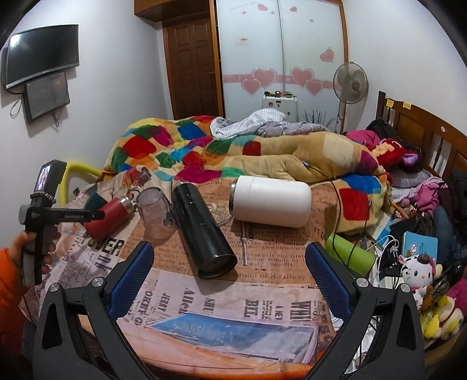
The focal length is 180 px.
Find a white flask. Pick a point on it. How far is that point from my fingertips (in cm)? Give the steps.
Where the fingertips would meet: pixel (229, 243), depth ≈ 12.9 cm
White flask: pixel (271, 205), depth ≈ 29.0 cm
Forward = object depth - fingertip depth = 29.0 - 12.9 = 16.1 cm
Right of the fingertips ≈ 7.1 cm
Down from the fingertips ≈ -1.7 cm
Total distance = sqrt(forward^2 + right^2 + down^2) = sqrt(16.1^2 + 7.1^2 + (-1.7)^2) = 17.7 cm
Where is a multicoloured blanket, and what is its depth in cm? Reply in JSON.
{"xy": [204, 152], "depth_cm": 80.8}
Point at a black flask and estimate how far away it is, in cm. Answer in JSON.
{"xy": [204, 231], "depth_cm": 26.6}
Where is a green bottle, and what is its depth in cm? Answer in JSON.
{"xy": [350, 254], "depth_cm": 37.5}
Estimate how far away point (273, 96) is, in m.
1.618
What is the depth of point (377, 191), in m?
0.481
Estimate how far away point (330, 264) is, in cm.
8.6
